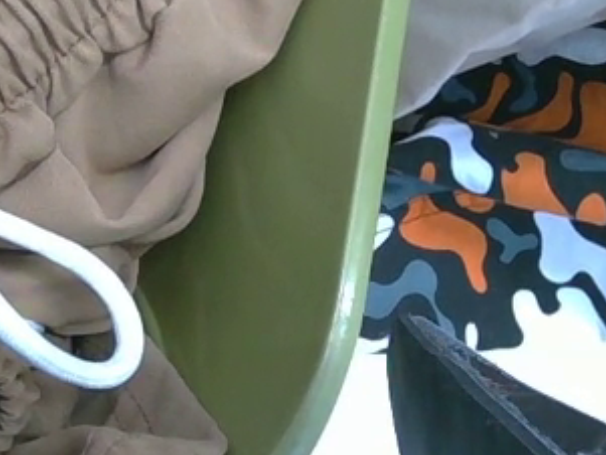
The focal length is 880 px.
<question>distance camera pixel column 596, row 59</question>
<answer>roughly 28.7 cm</answer>
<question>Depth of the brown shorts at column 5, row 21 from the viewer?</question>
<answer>roughly 16.5 cm</answer>
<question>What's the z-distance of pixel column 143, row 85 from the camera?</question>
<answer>roughly 19.2 cm</answer>
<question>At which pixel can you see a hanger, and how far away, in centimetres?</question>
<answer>not in frame</answer>
